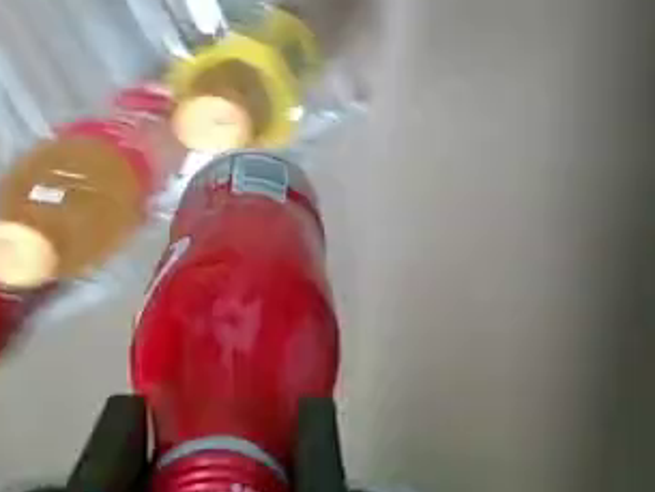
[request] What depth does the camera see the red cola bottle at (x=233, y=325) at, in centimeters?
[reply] approximately 18.0 centimeters
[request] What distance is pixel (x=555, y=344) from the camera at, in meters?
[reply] approximately 0.651 meters
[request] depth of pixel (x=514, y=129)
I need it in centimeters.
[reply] approximately 59.3 centimeters
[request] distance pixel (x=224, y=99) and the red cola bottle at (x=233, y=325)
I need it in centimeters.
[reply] approximately 21.8 centimeters
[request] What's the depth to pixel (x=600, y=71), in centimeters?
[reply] approximately 57.4 centimeters
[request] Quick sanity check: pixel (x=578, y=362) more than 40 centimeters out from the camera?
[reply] yes
